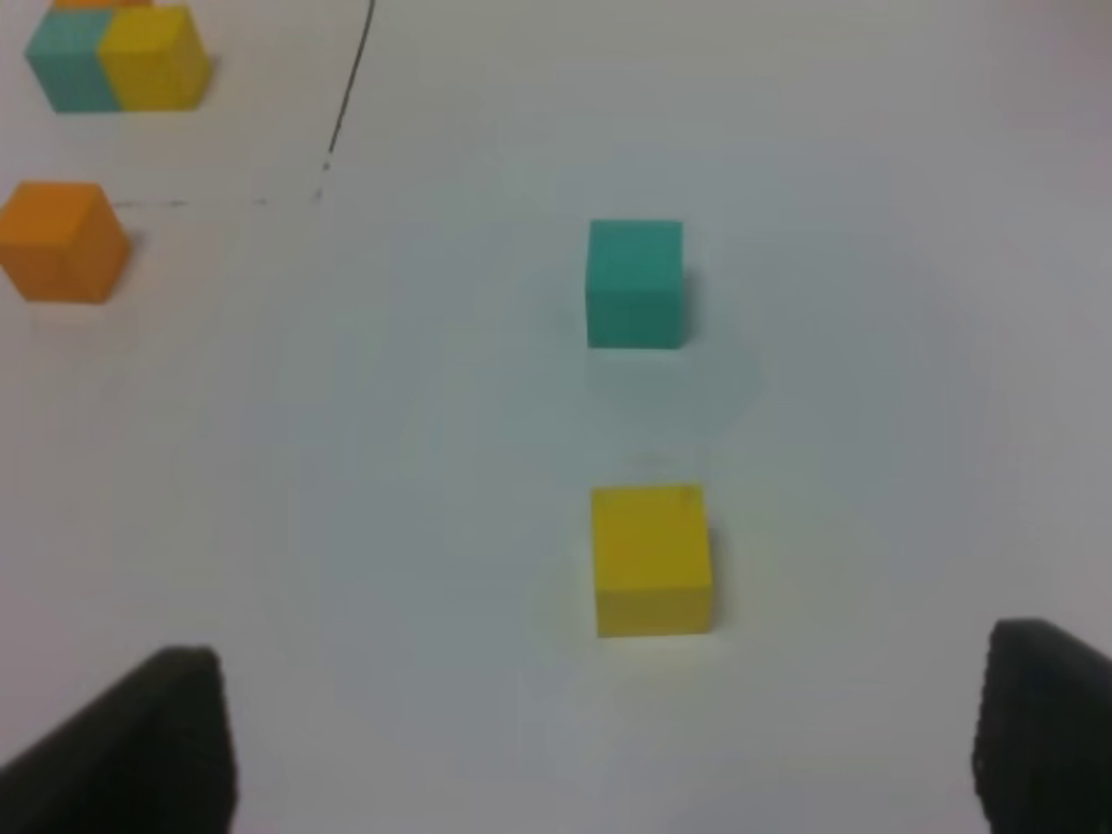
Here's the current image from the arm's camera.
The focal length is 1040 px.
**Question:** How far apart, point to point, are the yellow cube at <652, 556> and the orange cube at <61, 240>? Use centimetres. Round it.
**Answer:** 29 centimetres

